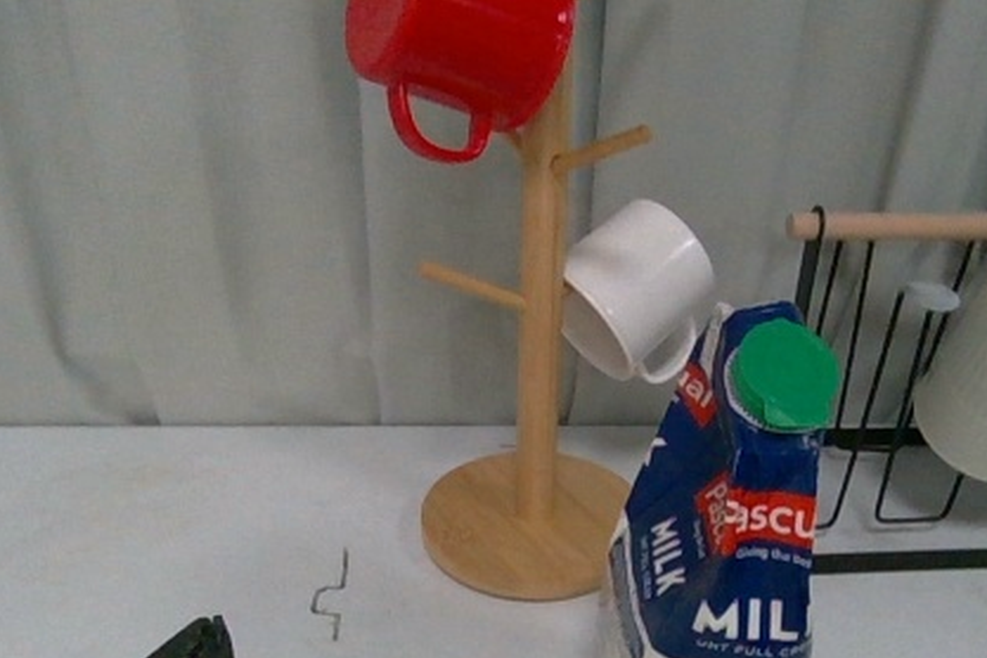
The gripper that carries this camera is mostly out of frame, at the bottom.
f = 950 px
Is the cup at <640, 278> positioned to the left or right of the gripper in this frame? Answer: right
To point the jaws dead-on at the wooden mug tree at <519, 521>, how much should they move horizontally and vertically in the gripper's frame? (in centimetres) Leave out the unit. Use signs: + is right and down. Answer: -1, 24
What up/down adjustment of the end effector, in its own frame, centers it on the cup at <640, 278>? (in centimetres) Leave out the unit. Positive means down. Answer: 10
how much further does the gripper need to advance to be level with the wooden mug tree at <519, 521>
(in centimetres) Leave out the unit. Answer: 35
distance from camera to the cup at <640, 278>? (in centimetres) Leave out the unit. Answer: 46
